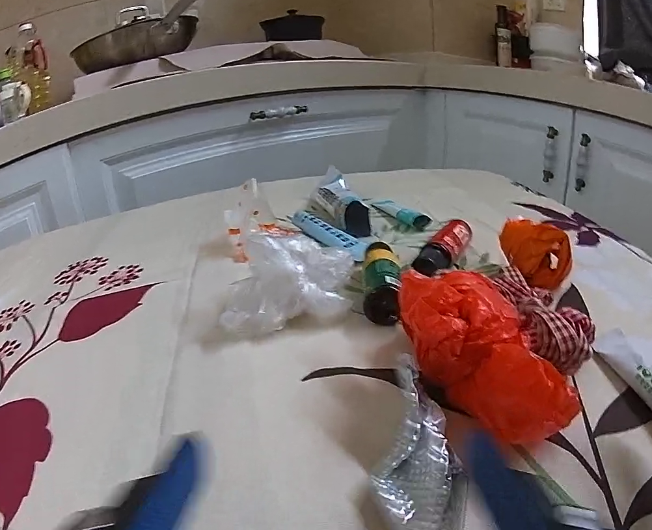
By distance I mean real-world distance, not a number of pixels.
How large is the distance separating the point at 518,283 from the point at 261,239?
139 millimetres

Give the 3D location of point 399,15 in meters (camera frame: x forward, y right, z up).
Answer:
(1.027, 0.211, 0.766)

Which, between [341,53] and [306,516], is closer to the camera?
[306,516]

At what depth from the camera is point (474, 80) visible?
78.9 centimetres

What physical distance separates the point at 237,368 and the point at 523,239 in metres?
0.186

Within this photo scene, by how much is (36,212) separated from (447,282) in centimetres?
66.2

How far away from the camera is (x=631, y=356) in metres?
0.153

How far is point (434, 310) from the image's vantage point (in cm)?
14.2

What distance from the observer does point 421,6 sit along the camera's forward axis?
3.122 ft

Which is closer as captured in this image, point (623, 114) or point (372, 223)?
point (372, 223)

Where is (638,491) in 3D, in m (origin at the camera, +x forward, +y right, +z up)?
(0.098, 0.120, -0.079)

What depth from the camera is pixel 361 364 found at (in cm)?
18.0

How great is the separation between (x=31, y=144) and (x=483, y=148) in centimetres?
89.6

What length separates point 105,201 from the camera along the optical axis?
0.620m

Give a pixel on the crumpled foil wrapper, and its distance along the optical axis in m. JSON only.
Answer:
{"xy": [416, 498], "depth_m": 0.107}

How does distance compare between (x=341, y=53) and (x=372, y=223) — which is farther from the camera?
(x=341, y=53)

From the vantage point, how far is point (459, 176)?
50.6cm

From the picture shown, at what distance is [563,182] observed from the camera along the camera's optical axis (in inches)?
27.48
